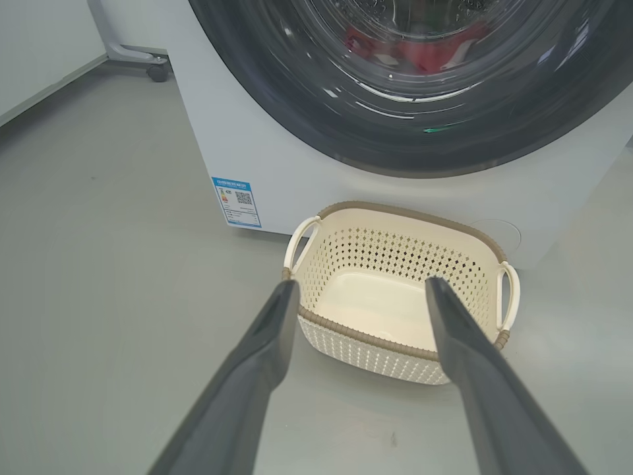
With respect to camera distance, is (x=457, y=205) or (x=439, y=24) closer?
(x=439, y=24)

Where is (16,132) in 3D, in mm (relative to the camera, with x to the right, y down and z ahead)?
(-790, -278, 932)

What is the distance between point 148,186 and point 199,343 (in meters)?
0.423

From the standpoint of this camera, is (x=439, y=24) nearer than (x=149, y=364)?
Yes

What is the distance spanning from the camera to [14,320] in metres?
0.540

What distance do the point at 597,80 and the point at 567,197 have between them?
0.188 meters

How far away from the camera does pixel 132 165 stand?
0.821m

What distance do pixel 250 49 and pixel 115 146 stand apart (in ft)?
2.197

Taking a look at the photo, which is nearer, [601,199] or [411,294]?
[411,294]

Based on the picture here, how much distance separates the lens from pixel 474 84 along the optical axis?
1.184 ft

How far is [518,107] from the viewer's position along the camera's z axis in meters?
0.320

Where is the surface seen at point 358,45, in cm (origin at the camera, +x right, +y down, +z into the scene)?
(5.1, -23.2, 39.6)

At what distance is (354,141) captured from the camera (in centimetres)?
39.2

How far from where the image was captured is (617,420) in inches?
15.31

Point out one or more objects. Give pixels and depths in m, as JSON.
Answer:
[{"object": "clothes", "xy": [424, 52], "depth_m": 0.391}, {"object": "washing machine door", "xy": [304, 98], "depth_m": 0.382}]

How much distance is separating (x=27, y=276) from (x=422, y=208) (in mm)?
681

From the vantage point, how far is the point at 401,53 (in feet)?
1.331

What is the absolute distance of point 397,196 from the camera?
19.21 inches
